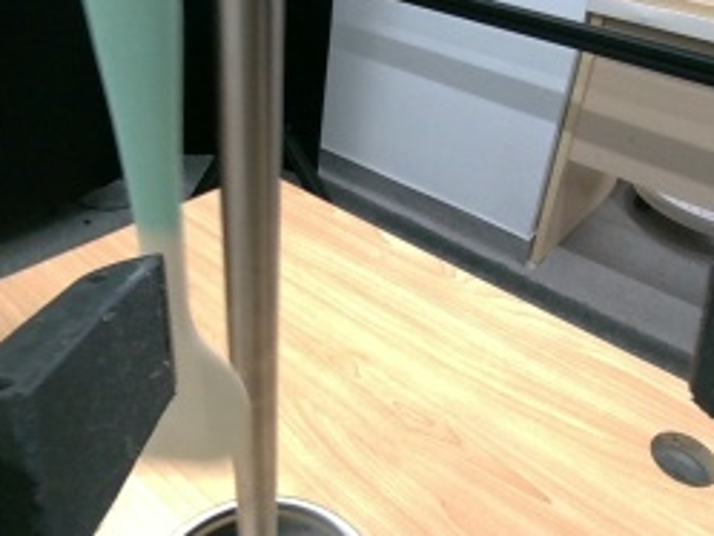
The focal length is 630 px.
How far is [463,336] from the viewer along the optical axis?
55.5 cm

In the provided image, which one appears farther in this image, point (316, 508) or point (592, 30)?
point (592, 30)

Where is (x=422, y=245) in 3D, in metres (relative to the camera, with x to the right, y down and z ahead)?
(0.184, -0.065, 1.724)

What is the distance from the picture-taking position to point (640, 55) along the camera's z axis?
97.7 cm

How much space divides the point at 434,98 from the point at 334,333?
48.80 inches

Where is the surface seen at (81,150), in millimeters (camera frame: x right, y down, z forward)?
(-745, -320, 1703)

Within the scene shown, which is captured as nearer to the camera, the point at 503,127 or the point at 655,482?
the point at 655,482

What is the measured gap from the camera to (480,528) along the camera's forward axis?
16.03 inches

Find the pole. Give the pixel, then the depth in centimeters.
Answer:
(250,187), 19.1 centimeters

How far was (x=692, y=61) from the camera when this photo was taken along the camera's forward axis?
0.94 meters

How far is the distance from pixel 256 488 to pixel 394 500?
0.17 m

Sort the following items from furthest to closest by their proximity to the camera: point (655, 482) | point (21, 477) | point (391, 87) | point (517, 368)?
1. point (391, 87)
2. point (517, 368)
3. point (655, 482)
4. point (21, 477)

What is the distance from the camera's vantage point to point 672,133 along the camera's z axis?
1311 mm

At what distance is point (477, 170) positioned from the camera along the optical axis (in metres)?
1.66

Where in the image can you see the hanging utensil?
(133, 73)

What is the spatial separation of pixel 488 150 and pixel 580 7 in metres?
0.43

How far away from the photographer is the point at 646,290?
5.258 feet

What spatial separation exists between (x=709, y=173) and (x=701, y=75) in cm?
43.3

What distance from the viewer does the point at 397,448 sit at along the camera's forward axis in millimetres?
455
